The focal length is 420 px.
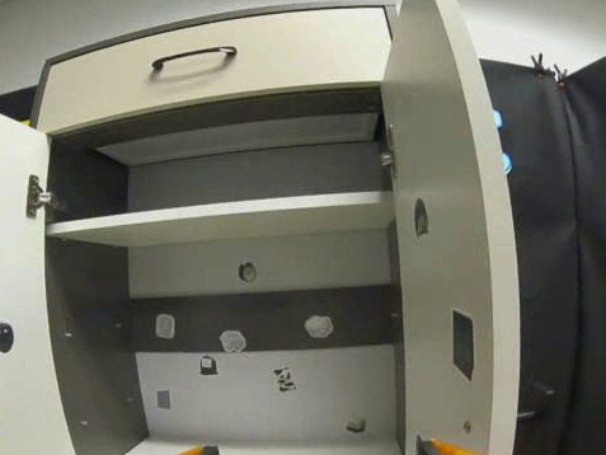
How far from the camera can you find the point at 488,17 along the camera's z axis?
1048mm

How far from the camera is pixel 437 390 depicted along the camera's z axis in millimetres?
270

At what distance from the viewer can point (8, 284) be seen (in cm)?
37.6

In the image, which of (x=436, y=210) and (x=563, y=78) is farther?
(x=563, y=78)

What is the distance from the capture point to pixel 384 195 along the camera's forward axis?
1.472 ft

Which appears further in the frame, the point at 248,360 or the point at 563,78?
the point at 563,78

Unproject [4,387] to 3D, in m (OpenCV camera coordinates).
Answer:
(-0.337, 0.189, 0.331)

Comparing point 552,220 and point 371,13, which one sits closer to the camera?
point 371,13

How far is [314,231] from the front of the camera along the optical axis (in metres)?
0.71

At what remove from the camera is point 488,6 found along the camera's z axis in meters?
1.06

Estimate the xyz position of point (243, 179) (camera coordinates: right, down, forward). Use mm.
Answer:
(-105, -97, 711)

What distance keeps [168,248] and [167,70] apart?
38.0 centimetres

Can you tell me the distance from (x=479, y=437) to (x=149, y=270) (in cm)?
66.0

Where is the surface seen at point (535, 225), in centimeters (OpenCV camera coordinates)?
(57.3, -1.8, 89.3)

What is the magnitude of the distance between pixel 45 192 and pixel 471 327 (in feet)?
1.69

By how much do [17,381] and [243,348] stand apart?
1.337 ft

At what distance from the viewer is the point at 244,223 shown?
52.4cm

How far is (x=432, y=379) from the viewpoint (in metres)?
0.29

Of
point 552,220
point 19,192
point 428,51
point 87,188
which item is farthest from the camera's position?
point 552,220

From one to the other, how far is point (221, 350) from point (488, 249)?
0.61m

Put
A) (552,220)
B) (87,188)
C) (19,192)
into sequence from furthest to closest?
(552,220) > (87,188) > (19,192)

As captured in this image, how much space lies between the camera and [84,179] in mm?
565

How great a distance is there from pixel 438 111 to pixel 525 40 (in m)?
1.17
